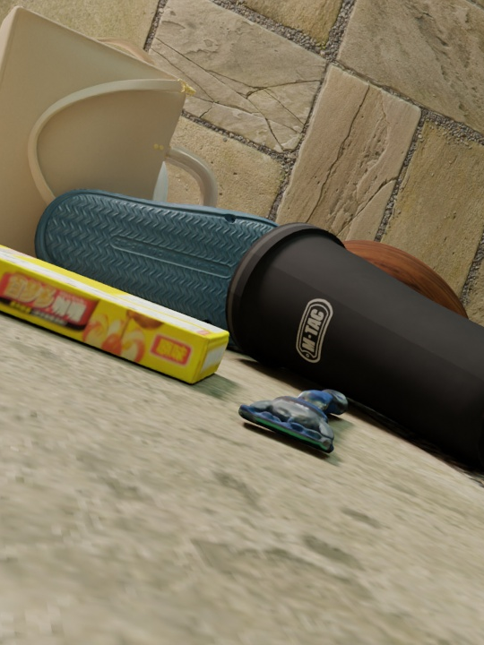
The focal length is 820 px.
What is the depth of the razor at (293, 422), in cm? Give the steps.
Opposite edges: (239, 407), (333, 447)
Actual size across the view ≈ 5.1 cm
Size in pixels = √((333 − 239)² + (447 − 407)²) = 102 px
Depth = focal length × actual size / size in pixels = 820 × 5.1 / 102 = 41.0 cm
